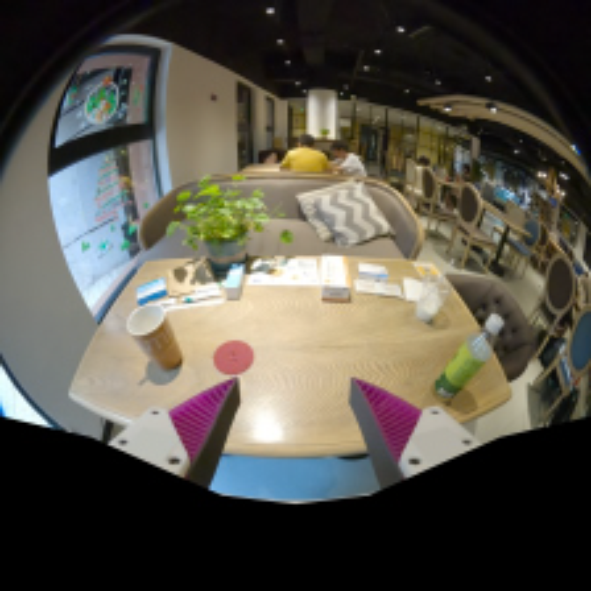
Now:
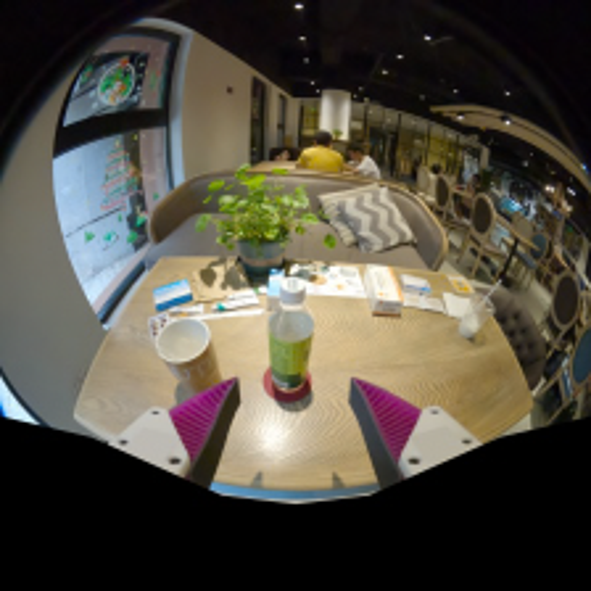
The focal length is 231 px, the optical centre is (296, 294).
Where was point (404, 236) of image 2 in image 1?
[381, 228]
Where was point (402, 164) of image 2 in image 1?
[394, 159]
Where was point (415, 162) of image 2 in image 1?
[407, 156]
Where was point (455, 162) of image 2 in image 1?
[445, 154]
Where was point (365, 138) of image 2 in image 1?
[354, 135]
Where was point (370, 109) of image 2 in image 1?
[358, 106]
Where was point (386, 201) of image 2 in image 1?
[361, 196]
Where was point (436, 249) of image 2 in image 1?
[412, 239]
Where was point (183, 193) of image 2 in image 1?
[169, 202]
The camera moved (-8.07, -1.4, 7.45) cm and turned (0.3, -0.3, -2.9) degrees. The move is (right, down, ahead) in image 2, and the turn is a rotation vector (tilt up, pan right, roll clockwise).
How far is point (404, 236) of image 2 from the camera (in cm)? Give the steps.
Same point in image 1: (381, 228)
Lens distortion: too large to triangulate
Depth by eye: about 128.5 cm
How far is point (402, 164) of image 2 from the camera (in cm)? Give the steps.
Same point in image 1: (394, 159)
Lens distortion: too large to triangulate
Depth by eye: about 474.1 cm
